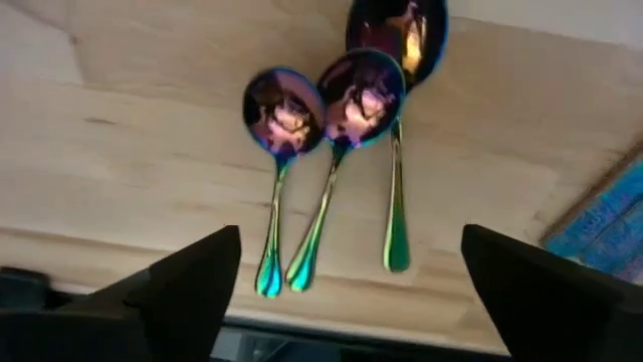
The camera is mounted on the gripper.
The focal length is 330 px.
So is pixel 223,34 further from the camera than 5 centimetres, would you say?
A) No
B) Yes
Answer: B)
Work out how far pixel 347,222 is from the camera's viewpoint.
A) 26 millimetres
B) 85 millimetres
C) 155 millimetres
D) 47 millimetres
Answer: C)
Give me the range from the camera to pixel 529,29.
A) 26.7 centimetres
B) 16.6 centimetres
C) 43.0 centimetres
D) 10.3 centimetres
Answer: D)
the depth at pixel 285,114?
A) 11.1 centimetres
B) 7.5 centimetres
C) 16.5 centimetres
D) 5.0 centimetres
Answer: A)
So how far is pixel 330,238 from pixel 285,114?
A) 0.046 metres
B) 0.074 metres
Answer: B)
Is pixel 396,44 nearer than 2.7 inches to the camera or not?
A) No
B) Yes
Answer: A)
